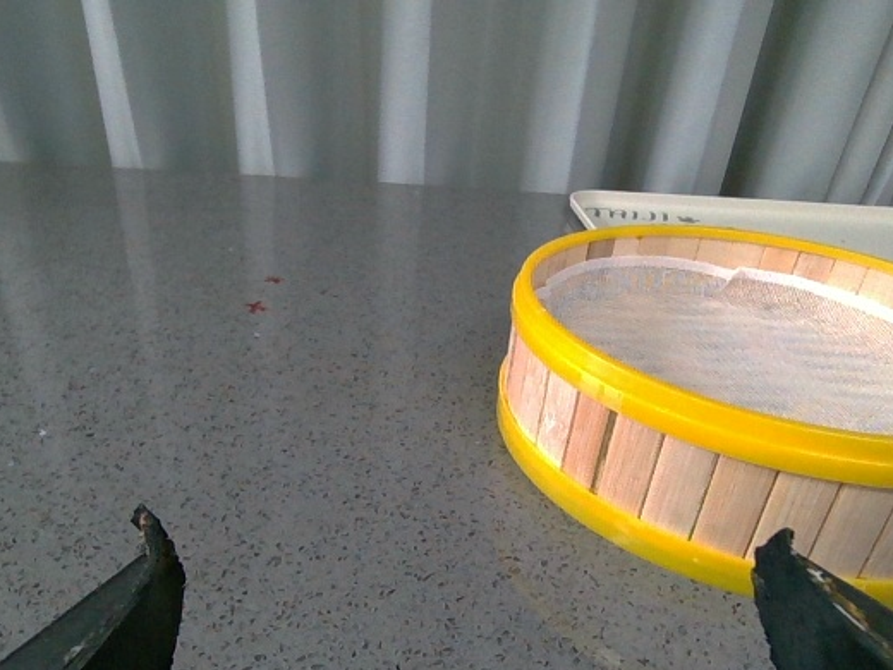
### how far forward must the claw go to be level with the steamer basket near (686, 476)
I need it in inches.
4.3 inches

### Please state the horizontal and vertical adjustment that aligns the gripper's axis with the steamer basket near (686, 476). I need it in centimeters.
8.5 centimeters right, 5.8 centimeters down

